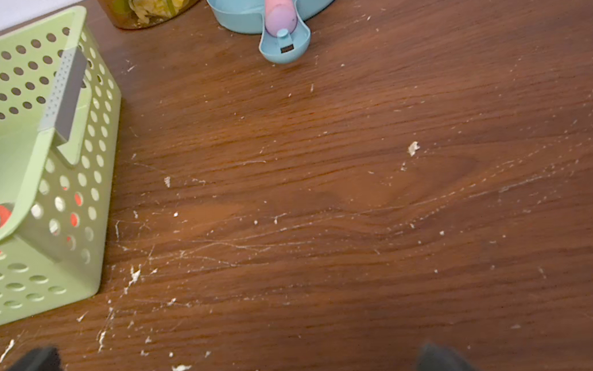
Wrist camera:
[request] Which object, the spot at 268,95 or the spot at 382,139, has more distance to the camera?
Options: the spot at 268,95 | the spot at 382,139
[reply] the spot at 268,95
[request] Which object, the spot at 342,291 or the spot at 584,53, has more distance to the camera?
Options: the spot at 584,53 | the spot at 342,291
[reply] the spot at 584,53
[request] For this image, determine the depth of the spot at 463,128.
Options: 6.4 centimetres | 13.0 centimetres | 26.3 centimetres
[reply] 26.3 centimetres
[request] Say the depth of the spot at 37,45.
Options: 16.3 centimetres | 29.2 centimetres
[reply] 29.2 centimetres
